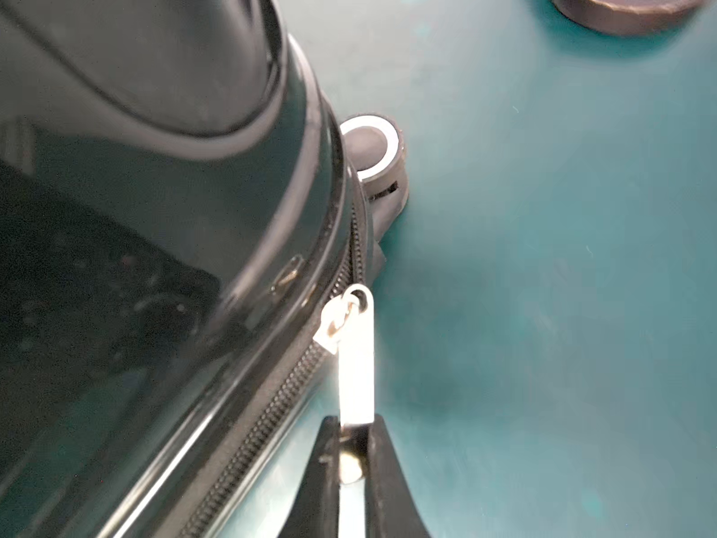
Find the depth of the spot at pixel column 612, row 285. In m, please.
0.197 metres
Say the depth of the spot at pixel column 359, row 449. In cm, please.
8.4 centimetres
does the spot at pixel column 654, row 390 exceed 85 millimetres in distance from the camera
yes
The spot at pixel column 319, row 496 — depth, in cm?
6.6 centimetres
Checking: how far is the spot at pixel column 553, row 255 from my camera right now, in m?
0.206 metres
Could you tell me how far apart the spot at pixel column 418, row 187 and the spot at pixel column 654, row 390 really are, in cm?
17.6 centimetres
